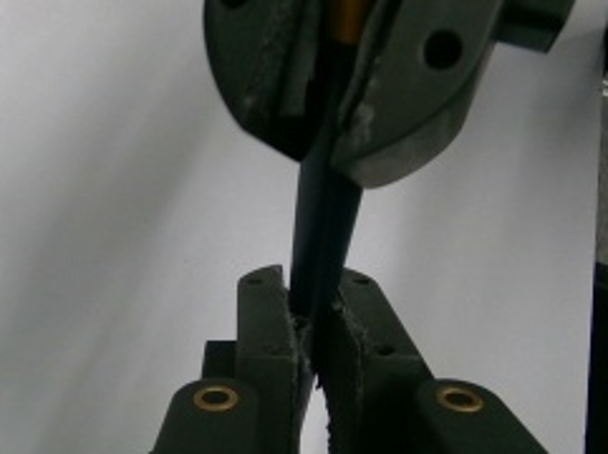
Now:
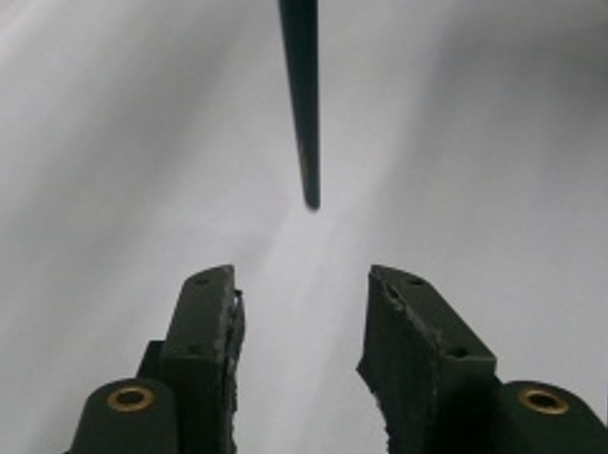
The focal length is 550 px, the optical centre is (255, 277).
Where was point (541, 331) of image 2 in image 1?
[518, 368]
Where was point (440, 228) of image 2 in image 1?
[417, 262]
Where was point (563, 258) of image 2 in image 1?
[540, 290]
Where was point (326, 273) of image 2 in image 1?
hidden
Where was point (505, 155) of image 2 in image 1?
[482, 181]
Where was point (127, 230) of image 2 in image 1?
[93, 275]
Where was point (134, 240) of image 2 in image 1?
[102, 285]
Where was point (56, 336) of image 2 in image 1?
[21, 394]
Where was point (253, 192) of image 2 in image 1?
[225, 229]
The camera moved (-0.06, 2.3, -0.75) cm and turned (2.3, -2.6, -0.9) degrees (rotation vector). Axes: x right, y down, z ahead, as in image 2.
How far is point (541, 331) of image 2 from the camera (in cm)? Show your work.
Same point in image 1: (518, 368)
Lens distortion: small
With the camera's turn undone = (518, 368) rotated by (-2.3, 2.6, 0.9) degrees = (550, 398)
Shift in y = 398 - 331 = 67 px
Pixels from centre = 398 - 277 = 121 px
Depth = (focal length * move down - pixels from centre * move ahead) / shift = (550 * 2.3 - 121 * (-0.75)) / 67 = (1265 - (-90.75)) / 67 = 1355.75 / 67 = 20.2 cm
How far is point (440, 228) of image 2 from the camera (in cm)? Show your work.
Same point in image 1: (417, 262)
Lens distortion: small
With the camera's turn undone = (417, 262) rotated by (-2.3, 2.6, 0.9) degrees = (445, 287)
Shift in y = 287 - 228 = 59 px
Pixels from centre = 287 - 277 = 10 px
Depth = (focal length * move down - pixels from centre * move ahead) / shift = (550 * 2.3 - 10 * (-0.75)) / 59 = (1265 - (-7.5)) / 59 = 1272.5 / 59 = 21.6 cm
